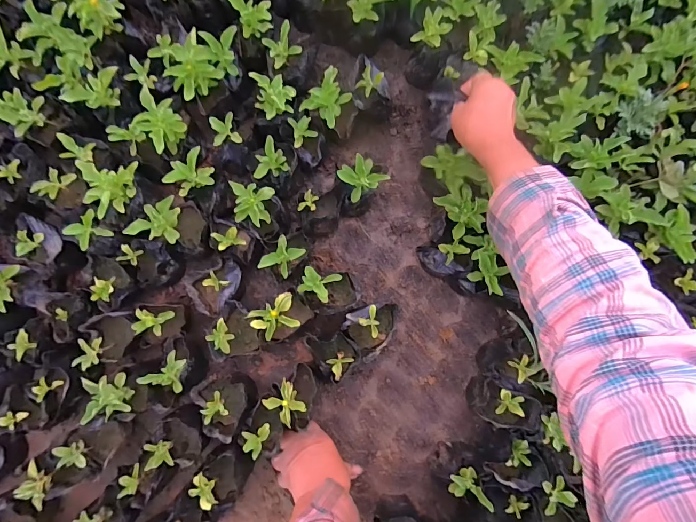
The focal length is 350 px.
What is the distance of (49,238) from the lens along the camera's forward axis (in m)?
0.499

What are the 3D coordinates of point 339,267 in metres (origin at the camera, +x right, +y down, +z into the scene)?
(-0.013, 0.010, 0.551)

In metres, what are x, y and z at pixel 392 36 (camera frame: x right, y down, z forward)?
(0.075, -0.380, 0.588)

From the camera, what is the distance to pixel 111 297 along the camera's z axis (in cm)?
48.2

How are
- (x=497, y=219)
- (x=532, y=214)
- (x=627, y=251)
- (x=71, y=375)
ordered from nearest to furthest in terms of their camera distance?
(x=627, y=251)
(x=532, y=214)
(x=497, y=219)
(x=71, y=375)

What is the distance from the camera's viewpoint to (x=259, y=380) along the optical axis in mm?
530

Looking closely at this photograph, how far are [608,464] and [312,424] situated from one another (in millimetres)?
380

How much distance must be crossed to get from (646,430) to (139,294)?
0.577 meters

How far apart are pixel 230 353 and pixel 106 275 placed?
0.689 feet

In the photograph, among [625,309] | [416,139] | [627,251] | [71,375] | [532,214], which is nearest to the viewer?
[625,309]

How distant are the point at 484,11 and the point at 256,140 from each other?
382 millimetres

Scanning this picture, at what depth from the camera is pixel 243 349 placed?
496 millimetres

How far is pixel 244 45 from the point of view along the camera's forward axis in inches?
21.13

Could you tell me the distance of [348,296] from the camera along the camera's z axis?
1.641 ft

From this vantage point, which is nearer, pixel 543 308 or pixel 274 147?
pixel 543 308

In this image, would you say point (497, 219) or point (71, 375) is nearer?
point (497, 219)

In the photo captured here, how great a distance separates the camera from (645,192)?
48.8cm

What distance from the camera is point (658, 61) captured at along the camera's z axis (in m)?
0.509

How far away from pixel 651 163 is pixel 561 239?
1.031 ft

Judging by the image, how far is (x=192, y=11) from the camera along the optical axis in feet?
1.745

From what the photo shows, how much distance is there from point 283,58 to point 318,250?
291mm

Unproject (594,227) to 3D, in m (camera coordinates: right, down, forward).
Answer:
(0.215, -0.029, 0.303)
